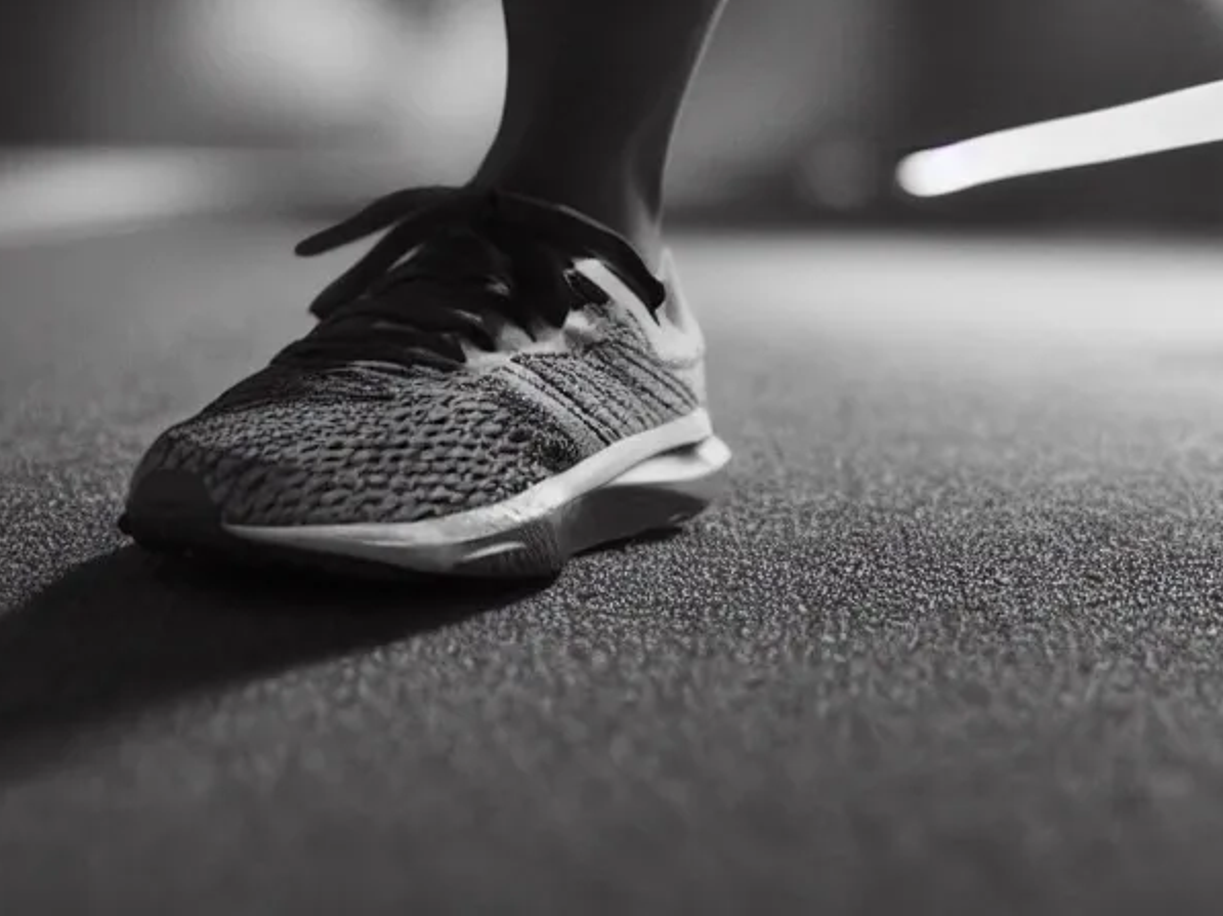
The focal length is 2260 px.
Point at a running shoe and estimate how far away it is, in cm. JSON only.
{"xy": [451, 402], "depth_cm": 83.9}
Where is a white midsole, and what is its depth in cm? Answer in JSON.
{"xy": [507, 509], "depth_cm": 82.6}
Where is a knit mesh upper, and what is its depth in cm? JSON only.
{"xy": [414, 435], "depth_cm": 81.6}
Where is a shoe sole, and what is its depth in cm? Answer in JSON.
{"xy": [476, 533], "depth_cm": 81.1}
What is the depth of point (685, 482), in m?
0.948
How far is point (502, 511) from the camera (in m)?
0.824
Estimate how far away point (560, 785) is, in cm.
66.4
